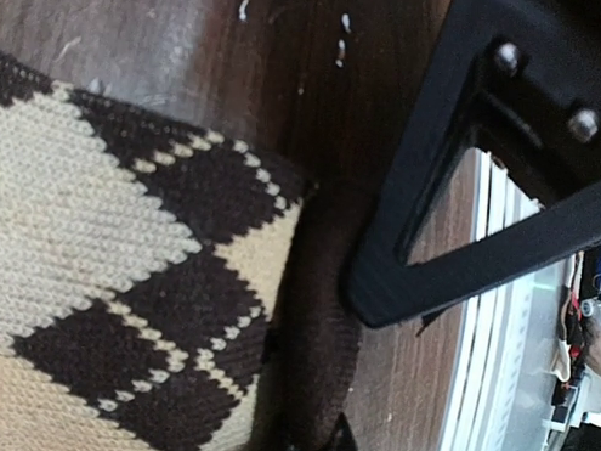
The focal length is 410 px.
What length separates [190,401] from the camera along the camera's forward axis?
0.066 metres

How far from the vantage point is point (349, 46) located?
10.5 cm

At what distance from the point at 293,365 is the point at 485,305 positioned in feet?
0.502

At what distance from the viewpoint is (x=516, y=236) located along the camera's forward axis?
0.072 meters

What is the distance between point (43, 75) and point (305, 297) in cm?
6.4

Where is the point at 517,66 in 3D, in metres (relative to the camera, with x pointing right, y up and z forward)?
(0.045, 0.033, 0.072)

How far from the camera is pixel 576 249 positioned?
0.217 feet

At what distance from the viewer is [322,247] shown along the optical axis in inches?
3.40

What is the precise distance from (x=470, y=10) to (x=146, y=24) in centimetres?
6.6

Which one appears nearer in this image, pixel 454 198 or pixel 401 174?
pixel 401 174

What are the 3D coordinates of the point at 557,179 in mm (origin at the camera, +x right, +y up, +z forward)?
(67, 12, 92)

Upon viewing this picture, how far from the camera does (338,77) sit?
0.102 m

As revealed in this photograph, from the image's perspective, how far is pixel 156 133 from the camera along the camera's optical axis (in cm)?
6.2

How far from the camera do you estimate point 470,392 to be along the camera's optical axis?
7.80 inches

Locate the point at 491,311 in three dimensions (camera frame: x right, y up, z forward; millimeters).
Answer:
(105, -48, 205)

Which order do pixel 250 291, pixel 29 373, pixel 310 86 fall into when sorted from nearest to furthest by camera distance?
pixel 29 373
pixel 250 291
pixel 310 86

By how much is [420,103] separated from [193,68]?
0.047 m

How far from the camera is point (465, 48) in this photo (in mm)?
76

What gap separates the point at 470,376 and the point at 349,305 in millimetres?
146

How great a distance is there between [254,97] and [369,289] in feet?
0.156

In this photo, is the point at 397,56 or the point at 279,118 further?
the point at 397,56

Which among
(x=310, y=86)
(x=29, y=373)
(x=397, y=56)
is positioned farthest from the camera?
(x=397, y=56)

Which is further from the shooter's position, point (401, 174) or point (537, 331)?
point (537, 331)
